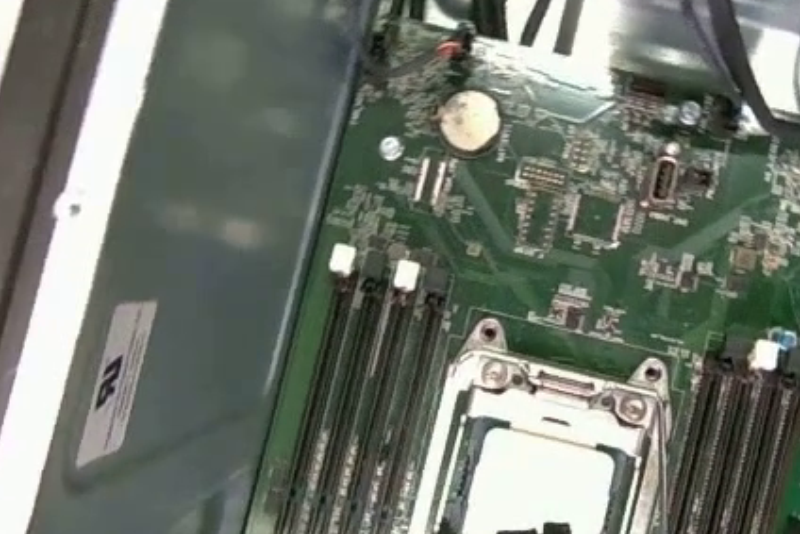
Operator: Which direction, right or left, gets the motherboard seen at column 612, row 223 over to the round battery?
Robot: Left.
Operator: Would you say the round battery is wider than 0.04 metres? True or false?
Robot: False.
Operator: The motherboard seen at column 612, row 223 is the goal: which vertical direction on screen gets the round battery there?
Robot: Down.
